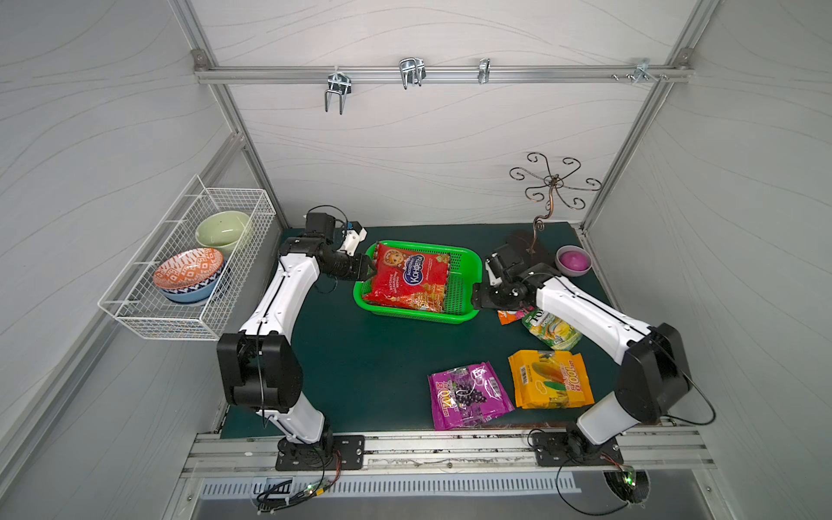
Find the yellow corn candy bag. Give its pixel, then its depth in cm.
(542, 379), 81.0 cm
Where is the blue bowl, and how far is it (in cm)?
(200, 291), 57.9 cm
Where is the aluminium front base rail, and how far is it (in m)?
(234, 452), 0.763 m
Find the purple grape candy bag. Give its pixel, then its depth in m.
(469, 395), 0.785 m
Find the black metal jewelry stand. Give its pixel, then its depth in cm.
(553, 183), 91.2 cm
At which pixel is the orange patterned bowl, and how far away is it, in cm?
(187, 268), 64.8 cm
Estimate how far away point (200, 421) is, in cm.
78.8
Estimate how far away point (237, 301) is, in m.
0.66
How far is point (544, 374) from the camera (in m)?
0.81
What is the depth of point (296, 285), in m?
0.54
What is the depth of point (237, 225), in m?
0.73
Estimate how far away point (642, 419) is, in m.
0.47
